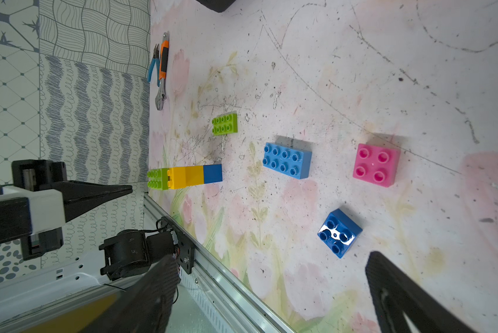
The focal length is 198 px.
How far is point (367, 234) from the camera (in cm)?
20.3
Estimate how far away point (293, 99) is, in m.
0.265
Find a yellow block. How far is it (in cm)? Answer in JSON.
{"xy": [186, 177], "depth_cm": 31.8}
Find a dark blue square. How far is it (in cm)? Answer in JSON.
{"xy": [340, 233], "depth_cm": 20.0}
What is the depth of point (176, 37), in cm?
52.2
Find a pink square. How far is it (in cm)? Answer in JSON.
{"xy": [376, 165], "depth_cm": 17.9}
